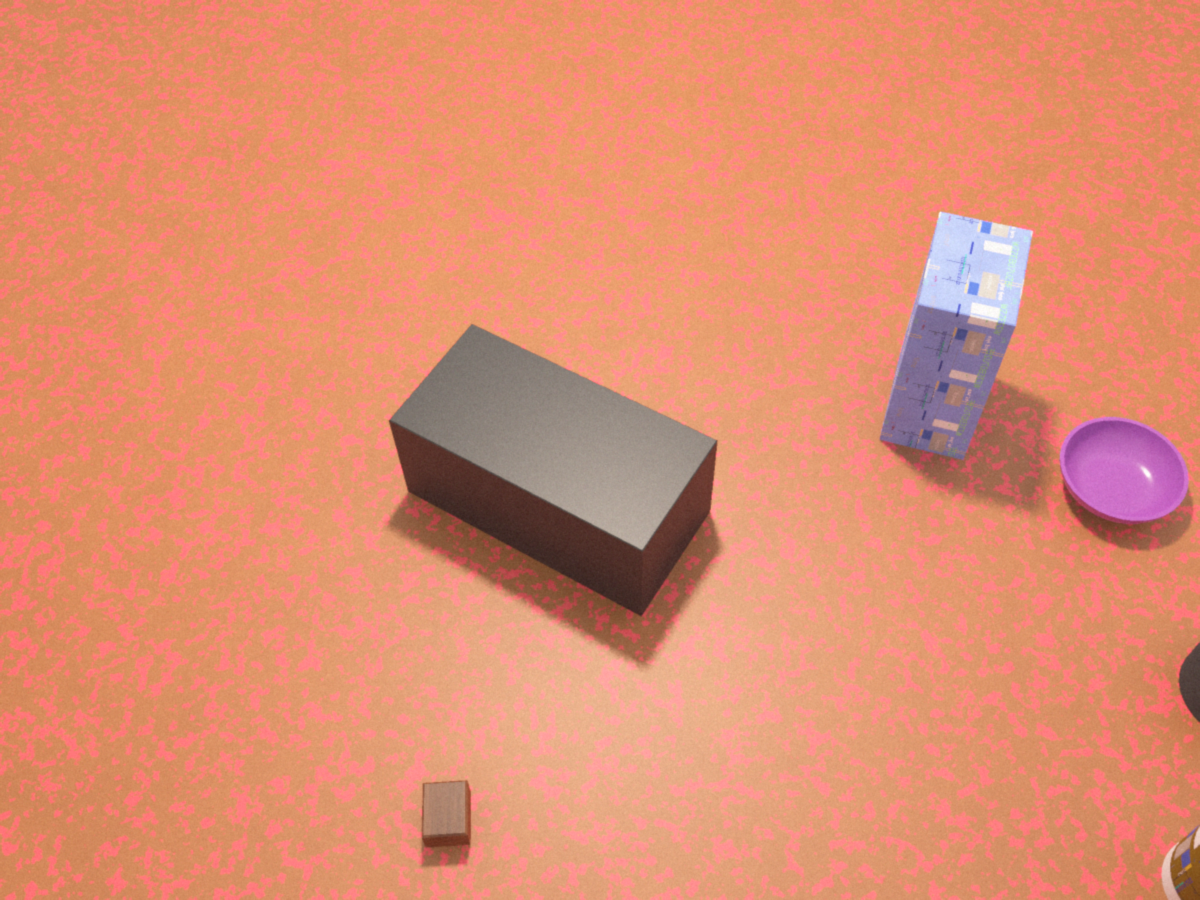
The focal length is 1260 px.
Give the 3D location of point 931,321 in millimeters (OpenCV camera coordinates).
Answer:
(228, -89, 865)

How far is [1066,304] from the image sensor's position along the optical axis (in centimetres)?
106.4

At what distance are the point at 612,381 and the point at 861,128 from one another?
1.253 ft

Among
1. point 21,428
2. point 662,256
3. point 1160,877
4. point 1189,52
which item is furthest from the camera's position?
point 1189,52

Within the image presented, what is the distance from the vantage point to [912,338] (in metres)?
0.885

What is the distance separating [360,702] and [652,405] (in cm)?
32.9

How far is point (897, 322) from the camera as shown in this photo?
1.057 metres

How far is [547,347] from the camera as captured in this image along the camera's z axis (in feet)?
3.442

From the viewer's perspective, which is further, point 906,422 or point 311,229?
point 311,229

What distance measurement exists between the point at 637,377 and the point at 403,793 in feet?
1.256

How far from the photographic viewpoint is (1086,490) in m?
0.955

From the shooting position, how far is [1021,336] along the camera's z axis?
3.431 ft

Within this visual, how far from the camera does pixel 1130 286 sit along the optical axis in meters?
1.074

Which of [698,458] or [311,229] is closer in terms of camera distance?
[698,458]

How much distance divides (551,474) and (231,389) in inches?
12.77

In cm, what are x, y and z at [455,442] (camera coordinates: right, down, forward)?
(-10.1, -0.5, 87.9)

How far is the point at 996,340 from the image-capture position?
860 millimetres

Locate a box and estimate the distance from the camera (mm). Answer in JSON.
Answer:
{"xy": [556, 466], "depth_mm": 866}
